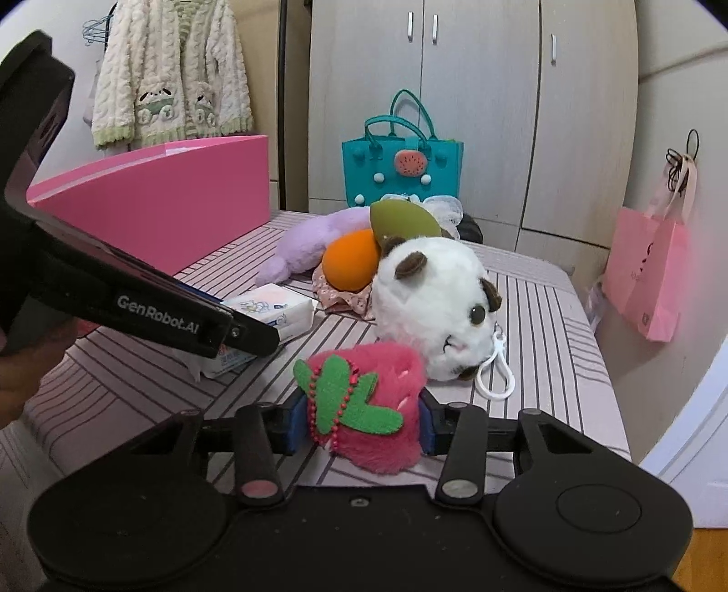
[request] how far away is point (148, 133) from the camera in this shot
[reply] 0.755 m
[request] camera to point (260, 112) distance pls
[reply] 1.066 m
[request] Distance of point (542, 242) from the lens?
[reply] 0.971 m
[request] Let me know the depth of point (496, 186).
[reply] 0.925 m
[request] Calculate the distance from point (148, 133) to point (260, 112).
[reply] 0.458 m
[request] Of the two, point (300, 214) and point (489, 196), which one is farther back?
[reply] Point (489, 196)
